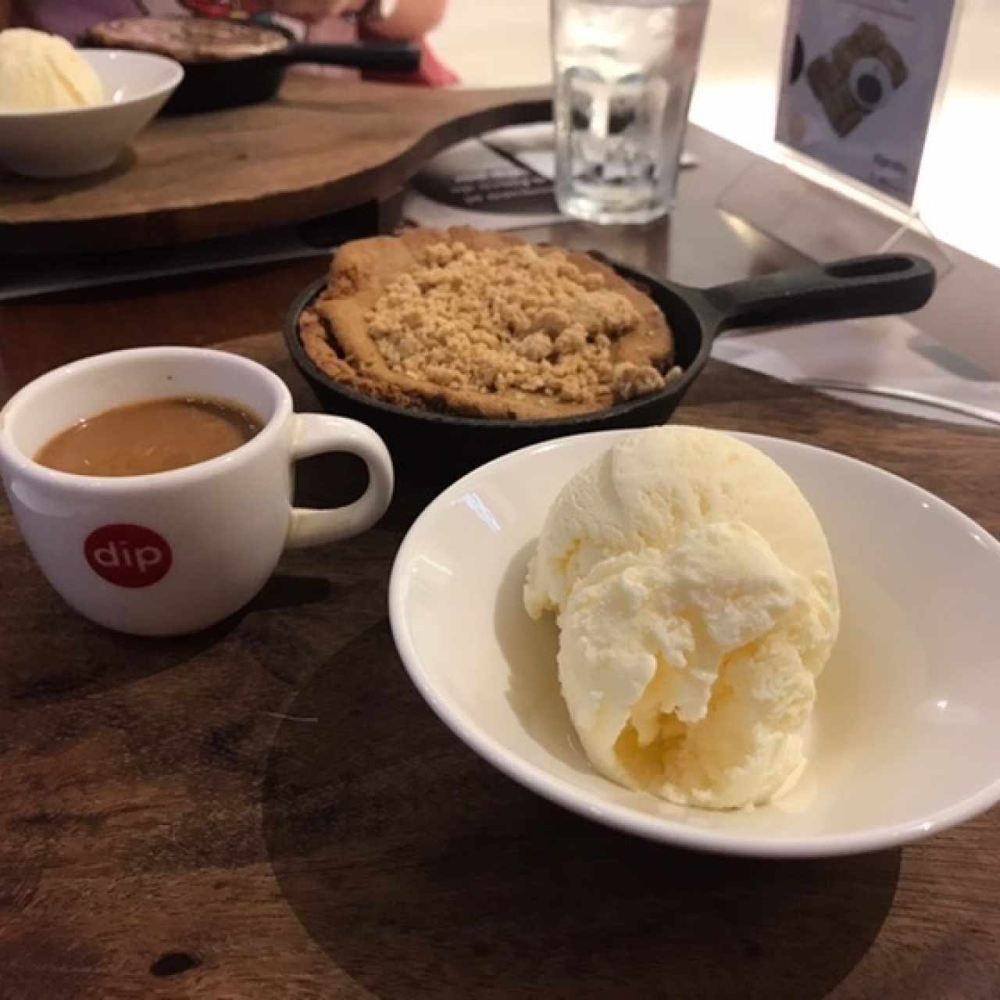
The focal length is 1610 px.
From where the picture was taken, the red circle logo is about 17.5 inches away.
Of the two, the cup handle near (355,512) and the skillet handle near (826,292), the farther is the skillet handle.
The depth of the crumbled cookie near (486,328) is 21.8 inches.
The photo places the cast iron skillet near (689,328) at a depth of 22.3 inches.
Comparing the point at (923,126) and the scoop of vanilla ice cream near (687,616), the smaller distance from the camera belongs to the scoop of vanilla ice cream near (687,616).
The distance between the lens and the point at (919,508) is 17.6 inches.
